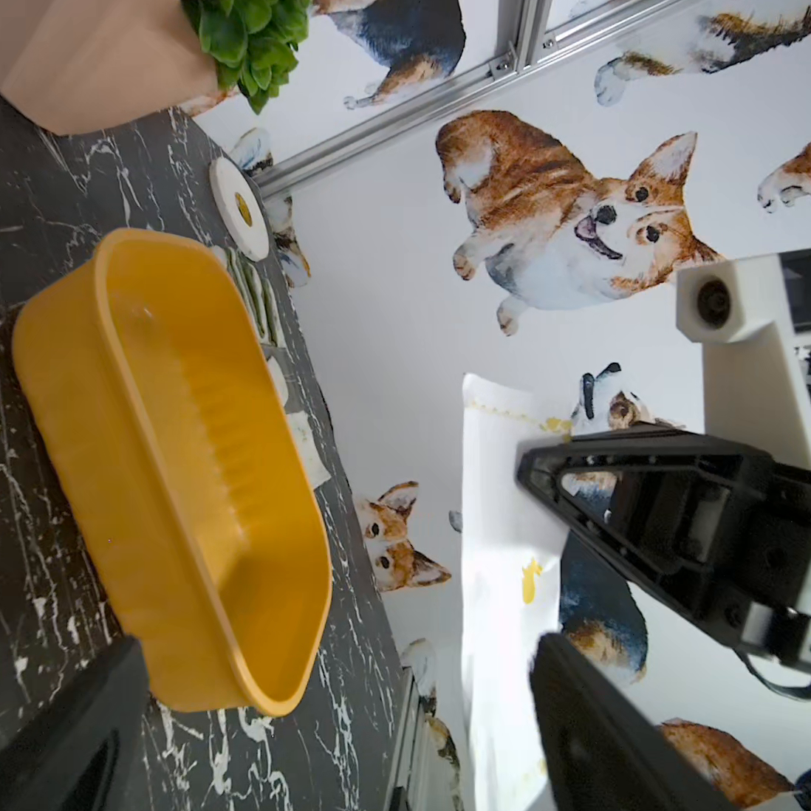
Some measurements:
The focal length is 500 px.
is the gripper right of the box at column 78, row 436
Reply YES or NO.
YES
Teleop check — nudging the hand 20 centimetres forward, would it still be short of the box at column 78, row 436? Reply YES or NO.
NO
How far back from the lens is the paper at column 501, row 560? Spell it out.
twenty centimetres
